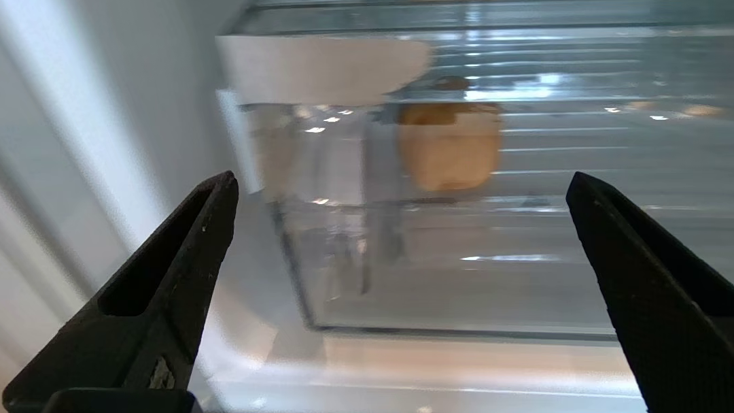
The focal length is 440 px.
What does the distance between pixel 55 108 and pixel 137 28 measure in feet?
0.11

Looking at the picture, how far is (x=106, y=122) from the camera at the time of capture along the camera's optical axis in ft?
0.41

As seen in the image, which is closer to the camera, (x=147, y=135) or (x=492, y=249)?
(x=147, y=135)

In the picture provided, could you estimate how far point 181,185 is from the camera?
14.8 cm

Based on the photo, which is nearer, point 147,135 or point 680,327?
point 680,327

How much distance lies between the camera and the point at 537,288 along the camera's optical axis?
0.21 m

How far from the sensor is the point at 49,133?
12.5 centimetres

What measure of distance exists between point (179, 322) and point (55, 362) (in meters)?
0.02

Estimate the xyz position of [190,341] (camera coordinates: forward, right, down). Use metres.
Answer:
(0.089, -0.036, 0.027)

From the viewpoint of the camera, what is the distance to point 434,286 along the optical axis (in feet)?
0.70

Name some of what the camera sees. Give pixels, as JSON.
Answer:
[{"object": "rounded tan-brown potato", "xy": [450, 143]}]

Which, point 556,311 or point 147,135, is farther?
point 556,311

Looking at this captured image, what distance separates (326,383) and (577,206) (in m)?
0.14

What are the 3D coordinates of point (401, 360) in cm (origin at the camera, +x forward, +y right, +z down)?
(19.5, 1.5, 6.7)

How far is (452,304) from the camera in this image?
0.21m

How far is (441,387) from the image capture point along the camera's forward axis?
195mm

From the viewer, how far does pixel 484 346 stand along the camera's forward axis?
196 mm

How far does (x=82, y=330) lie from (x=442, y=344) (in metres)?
0.15
